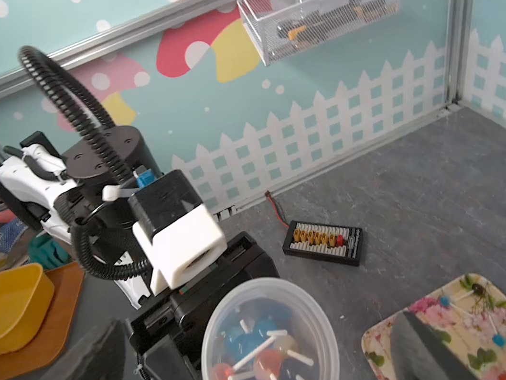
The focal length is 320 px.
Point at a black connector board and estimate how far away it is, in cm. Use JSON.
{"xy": [326, 242], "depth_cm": 60.8}
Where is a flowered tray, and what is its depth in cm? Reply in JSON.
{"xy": [473, 316], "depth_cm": 46.1}
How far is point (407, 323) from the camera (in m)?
0.088
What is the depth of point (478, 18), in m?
0.725
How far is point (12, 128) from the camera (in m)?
0.618
